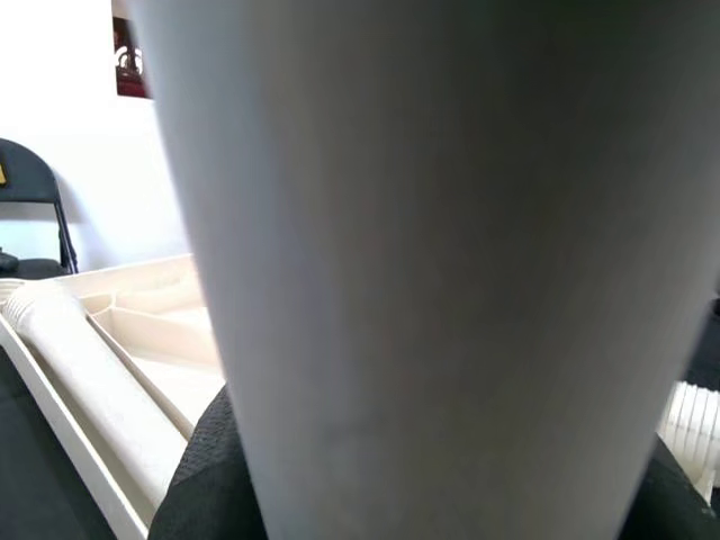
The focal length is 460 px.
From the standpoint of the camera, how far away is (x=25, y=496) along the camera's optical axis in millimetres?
244

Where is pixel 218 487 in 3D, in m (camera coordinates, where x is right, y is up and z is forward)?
(-0.020, -0.031, 0.063)

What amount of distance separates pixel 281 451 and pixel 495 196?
45 millimetres

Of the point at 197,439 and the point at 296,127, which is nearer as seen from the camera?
the point at 296,127

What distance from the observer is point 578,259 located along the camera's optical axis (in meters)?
0.047

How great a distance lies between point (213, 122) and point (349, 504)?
0.052 m

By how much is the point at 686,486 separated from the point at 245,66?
3.14 inches

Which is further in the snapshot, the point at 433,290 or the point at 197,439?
the point at 197,439

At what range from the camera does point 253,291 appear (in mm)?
57

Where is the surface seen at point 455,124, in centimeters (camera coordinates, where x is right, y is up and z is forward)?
(0.9, 1.3, 4.3)

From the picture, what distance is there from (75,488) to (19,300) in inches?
6.80

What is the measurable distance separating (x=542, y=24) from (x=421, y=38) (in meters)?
0.010

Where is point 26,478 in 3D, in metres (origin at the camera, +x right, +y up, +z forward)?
(-0.186, -0.120, 0.254)

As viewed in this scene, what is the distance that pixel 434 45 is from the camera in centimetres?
4.1

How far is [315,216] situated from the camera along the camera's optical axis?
0.049m

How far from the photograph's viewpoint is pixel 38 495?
0.804ft

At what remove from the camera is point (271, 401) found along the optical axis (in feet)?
0.203

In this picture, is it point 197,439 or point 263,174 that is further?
point 197,439

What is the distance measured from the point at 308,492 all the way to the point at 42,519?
25.1 centimetres

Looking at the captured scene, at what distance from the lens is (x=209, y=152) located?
5.2cm

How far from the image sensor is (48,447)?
271 millimetres
